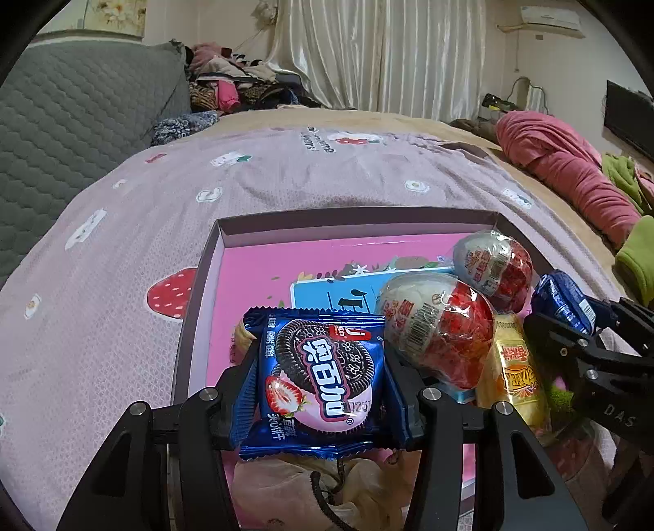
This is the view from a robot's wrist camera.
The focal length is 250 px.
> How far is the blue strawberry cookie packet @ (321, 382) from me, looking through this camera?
0.091 m
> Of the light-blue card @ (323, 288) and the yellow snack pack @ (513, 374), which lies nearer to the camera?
the yellow snack pack
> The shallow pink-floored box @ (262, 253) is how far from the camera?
0.210 m
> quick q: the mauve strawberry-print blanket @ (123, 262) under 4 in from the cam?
no
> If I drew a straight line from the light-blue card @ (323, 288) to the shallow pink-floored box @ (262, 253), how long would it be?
0.064 m
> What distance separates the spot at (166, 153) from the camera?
0.462 m
